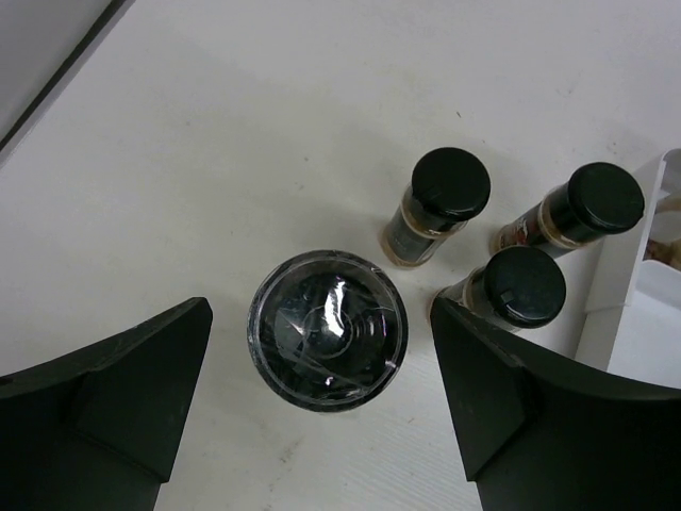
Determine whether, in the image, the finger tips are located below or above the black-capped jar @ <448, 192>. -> below
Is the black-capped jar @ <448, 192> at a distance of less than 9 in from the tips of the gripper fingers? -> yep
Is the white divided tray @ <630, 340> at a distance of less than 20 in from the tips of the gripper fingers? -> yep
